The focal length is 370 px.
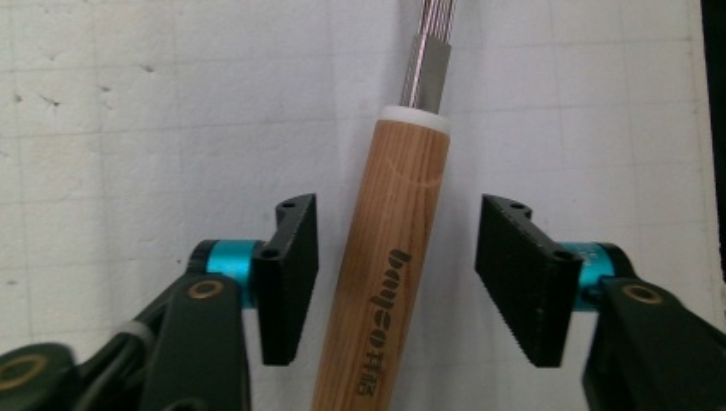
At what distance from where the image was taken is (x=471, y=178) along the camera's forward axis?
117mm

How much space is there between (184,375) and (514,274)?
0.208ft

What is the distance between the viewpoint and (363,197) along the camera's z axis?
97mm

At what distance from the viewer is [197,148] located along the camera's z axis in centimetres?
11.3

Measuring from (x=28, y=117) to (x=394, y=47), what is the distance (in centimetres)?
11.3

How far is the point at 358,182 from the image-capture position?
0.378 feet

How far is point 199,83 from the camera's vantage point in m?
0.113

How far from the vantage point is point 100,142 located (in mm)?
111

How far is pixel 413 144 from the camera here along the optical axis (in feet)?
0.304

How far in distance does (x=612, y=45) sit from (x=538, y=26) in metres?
0.025

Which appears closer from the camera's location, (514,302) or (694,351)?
(694,351)

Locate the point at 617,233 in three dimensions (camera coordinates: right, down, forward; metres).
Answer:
(0.082, 0.009, 0.119)

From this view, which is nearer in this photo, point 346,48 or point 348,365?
point 348,365

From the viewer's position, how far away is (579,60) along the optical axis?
0.389 ft

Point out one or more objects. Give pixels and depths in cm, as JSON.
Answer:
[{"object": "wooden handle", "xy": [389, 274], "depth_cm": 9.3}]

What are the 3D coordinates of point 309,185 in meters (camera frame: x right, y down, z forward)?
(-0.017, -0.006, 0.114)

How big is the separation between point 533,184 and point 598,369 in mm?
65

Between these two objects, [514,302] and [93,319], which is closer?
[514,302]
